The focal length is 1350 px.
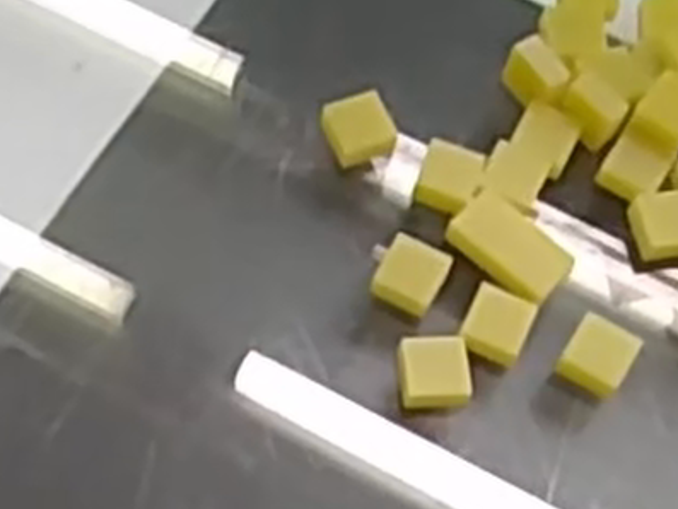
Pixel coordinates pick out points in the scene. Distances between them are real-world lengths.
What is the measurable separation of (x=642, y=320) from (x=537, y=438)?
0.394 feet

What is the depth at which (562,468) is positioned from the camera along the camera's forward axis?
1051 mm

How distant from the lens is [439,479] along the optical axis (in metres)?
0.902

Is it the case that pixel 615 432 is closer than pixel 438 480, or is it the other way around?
pixel 438 480

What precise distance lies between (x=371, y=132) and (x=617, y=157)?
0.141ft

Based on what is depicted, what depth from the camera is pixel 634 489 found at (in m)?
1.041

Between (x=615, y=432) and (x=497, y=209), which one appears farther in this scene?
(x=615, y=432)

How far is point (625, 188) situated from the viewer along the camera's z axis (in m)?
0.242

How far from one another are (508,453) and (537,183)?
2.740ft

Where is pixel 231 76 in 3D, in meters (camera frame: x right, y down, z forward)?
(-0.083, -0.137, 1.047)

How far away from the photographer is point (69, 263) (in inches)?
35.75

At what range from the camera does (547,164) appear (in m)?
0.244

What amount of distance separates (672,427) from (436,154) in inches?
33.16

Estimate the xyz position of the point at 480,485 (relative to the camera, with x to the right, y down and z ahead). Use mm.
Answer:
(94, 155, 910)

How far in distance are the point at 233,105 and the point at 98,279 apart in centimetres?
18.2

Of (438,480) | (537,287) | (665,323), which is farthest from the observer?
(665,323)

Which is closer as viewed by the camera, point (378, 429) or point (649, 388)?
point (378, 429)

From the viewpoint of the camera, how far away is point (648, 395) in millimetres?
1042

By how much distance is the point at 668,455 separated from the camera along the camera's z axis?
1.036 metres

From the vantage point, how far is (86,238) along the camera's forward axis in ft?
3.300

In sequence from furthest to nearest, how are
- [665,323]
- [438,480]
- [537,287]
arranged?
[665,323] > [438,480] > [537,287]

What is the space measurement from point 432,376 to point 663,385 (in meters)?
0.855

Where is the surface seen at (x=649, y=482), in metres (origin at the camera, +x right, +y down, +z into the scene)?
(0.233, 0.172, 1.038)
